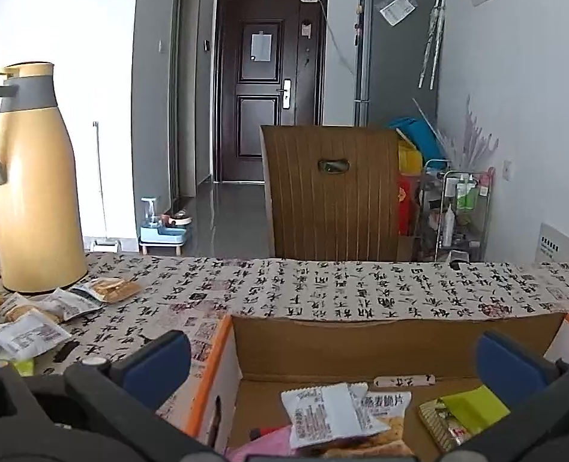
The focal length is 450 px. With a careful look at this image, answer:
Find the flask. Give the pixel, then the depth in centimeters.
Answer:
[32,183], 52.9 centimeters

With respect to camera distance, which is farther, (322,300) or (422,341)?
(322,300)

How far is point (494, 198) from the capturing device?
1.967 metres

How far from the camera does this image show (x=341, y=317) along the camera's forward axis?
0.528m

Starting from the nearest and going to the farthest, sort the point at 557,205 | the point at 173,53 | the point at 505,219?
the point at 557,205 < the point at 505,219 < the point at 173,53

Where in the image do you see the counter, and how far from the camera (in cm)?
(338, 286), 61.6 cm

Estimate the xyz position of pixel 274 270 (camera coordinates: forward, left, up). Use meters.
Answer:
(0.659, 0.015, -0.057)

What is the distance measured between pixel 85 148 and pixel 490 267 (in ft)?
8.545

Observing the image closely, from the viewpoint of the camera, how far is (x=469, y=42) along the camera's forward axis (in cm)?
224.9

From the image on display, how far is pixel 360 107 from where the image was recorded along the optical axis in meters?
3.069

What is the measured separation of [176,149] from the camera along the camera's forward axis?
12.150ft

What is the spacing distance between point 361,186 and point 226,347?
940mm

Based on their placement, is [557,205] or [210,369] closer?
[210,369]

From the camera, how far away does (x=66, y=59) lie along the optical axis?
2.472m

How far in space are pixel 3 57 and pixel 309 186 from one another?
8.504 feet

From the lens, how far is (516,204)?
1.738 m

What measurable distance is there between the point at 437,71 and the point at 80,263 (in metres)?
2.867

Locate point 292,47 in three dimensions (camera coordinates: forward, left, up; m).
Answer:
(4.502, -0.055, 1.943)

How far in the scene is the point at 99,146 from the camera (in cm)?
263.8
